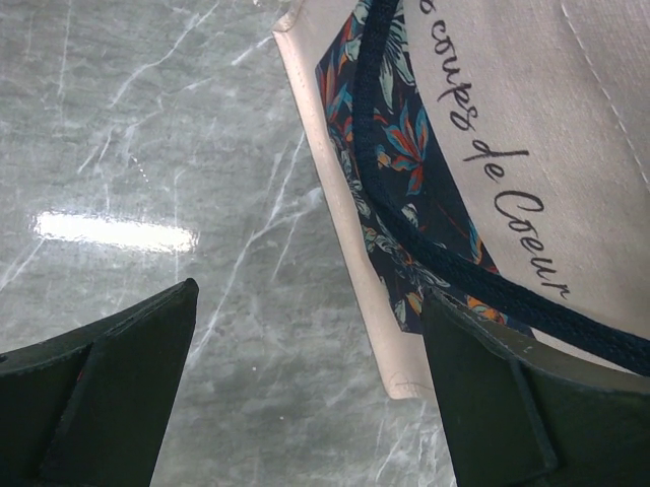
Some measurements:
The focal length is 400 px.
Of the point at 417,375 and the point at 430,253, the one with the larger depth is the point at 417,375.
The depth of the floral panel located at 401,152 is 21.6 centimeters.
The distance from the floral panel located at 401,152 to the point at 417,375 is 18.8 centimeters.
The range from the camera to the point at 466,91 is 15.7 centimeters.
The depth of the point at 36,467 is 7.1 centimeters.
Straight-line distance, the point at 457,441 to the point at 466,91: 12.7 centimeters.
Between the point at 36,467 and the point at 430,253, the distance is 16.7 centimeters.
